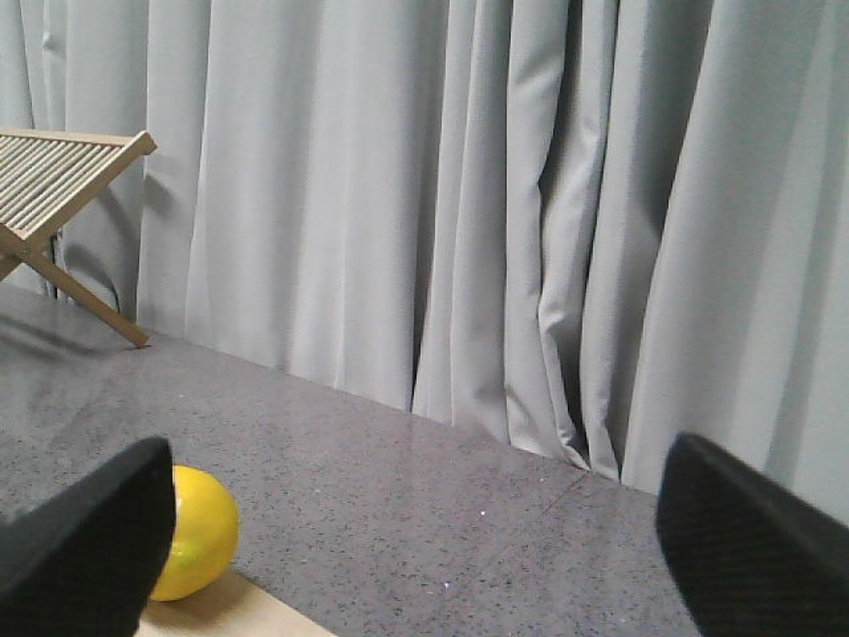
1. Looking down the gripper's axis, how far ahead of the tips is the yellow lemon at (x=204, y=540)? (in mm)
162mm
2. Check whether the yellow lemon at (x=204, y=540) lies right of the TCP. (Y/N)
N
